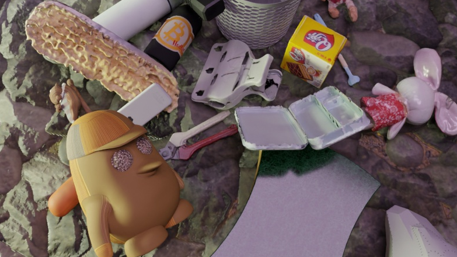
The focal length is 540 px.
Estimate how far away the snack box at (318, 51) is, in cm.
92.4
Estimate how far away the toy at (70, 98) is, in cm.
89.5
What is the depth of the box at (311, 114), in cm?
83.3
